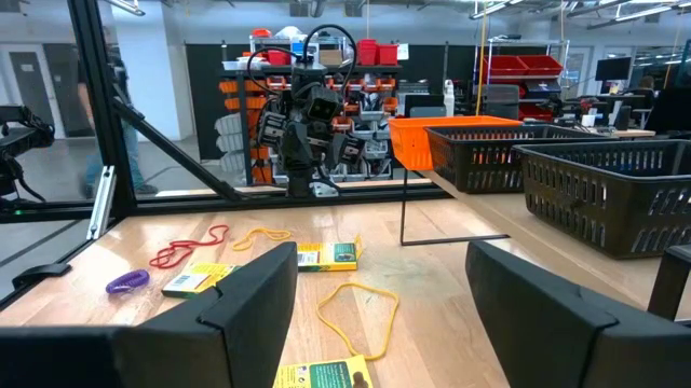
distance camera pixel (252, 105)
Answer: The camera is 299 centimetres from pixel (252, 105).
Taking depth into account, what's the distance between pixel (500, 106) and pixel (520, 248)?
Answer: Best guess: 331 centimetres.
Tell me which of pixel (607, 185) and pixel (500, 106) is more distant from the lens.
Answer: Pixel (500, 106), it's more distant.
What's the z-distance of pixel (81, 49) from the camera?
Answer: Somewhere near 64 centimetres.
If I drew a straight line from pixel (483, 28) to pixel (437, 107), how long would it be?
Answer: My estimate is 268 centimetres.
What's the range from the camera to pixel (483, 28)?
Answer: Depth: 447 centimetres.
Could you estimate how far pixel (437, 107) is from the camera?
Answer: Pixel (437, 107) sits about 254 centimetres away.
